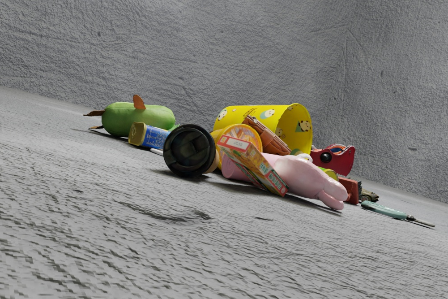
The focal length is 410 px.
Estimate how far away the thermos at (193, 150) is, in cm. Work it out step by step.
Edge pixels: (162, 150), (216, 150)
Actual size across the view: about 9.7 cm
Size in the image = 216 - 162 = 54 px
Depth = focal length * actual size / size in the image = 410 * 9.7 / 54 = 73.6 cm
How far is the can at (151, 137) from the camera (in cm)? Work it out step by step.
Edge pixels: (129, 131), (164, 142)
Actual size across the view: about 9.2 cm
Size in the image = sqrt((164 - 129)^2 + (142 - 131)^2) = 37 px
Depth = focal length * actual size / size in the image = 410 * 9.2 / 37 = 101.9 cm
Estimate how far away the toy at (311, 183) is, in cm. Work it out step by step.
Edge pixels: (273, 164), (347, 199)
Actual size across the view: about 16.1 cm
Size in the image = sqrt((347 - 273)^2 + (199 - 164)^2) = 82 px
Depth = focal length * actual size / size in the image = 410 * 16.1 / 82 = 80.5 cm
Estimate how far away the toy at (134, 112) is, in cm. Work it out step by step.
Edge pixels: (90, 128), (173, 114)
Actual size across the view: about 22.8 cm
Size in the image = sqrt((173 - 90)^2 + (128 - 114)^2) = 84 px
Depth = focal length * actual size / size in the image = 410 * 22.8 / 84 = 111.3 cm
